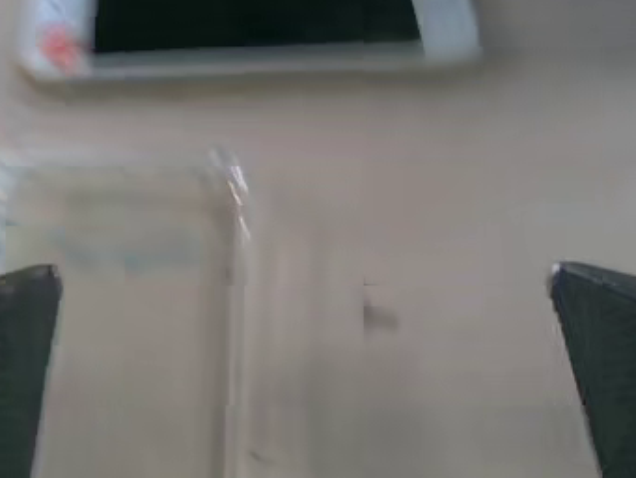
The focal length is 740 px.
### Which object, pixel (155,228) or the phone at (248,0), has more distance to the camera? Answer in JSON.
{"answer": "phone at (248,0)"}

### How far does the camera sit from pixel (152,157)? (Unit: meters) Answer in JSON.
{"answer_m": 0.176}

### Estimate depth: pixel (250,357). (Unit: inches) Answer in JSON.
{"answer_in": 6.0}

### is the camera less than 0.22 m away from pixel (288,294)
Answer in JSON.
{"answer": true}

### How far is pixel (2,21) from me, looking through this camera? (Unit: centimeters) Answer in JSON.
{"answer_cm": 19.2}

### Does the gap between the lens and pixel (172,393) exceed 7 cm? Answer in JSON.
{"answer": true}

